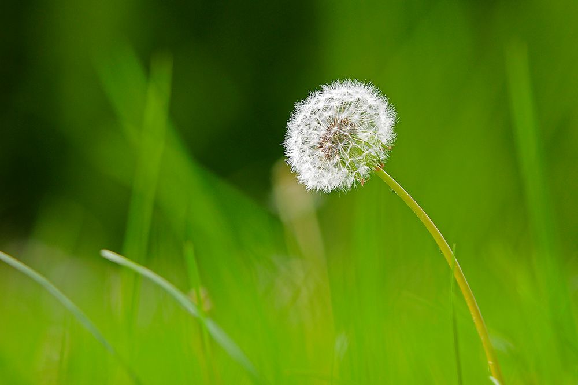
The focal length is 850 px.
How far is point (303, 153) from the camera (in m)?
0.287
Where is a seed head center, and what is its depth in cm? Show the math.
Position in the image: (337, 137)
Opposite edges: (325, 156), (348, 119)
Size in pixels = sqrt((348 - 325)^2 + (156 - 119)^2) = 44 px
True size: about 1.4 cm
Distance from the camera = focal length * true size / size in pixels = 850 * 1.4 / 44 = 27.0 cm
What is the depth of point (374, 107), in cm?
28.8
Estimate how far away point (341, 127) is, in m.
0.279
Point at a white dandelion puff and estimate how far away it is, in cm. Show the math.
Position in the image: (340, 135)
Opposite edges: (297, 177), (380, 92)
Size in pixels = sqrt((380 - 297)^2 + (177 - 92)^2) = 119 px
True size: about 3.9 cm
Distance from the camera = focal length * true size / size in pixels = 850 * 3.9 / 119 = 27.9 cm
